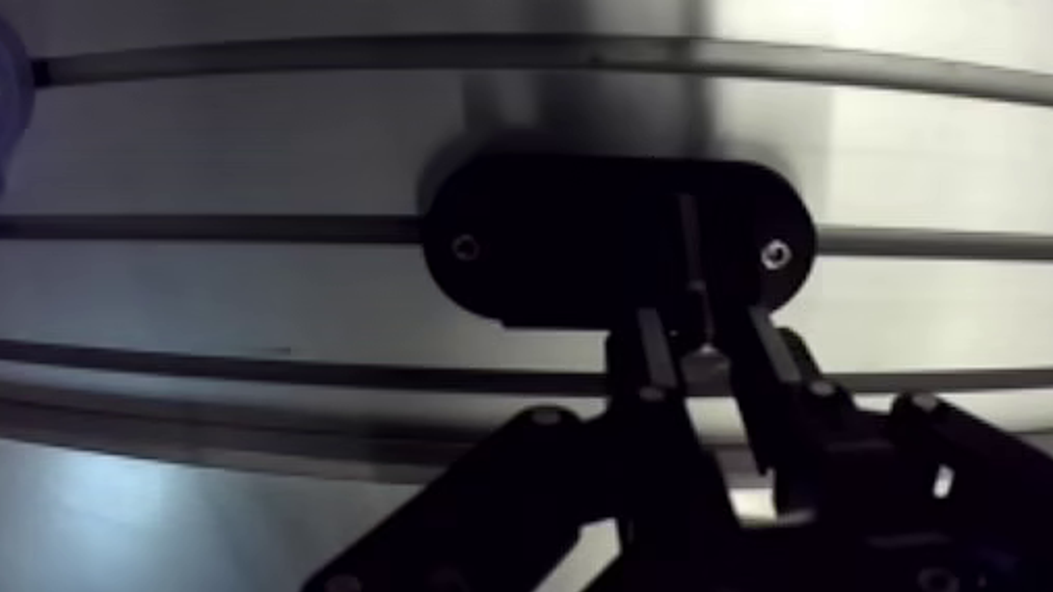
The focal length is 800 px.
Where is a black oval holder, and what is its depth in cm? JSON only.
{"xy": [534, 248], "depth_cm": 20.4}
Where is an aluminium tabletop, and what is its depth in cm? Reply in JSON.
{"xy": [970, 113], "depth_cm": 19.7}
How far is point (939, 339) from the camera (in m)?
0.231
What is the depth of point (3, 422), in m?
0.246
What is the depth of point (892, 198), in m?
0.209
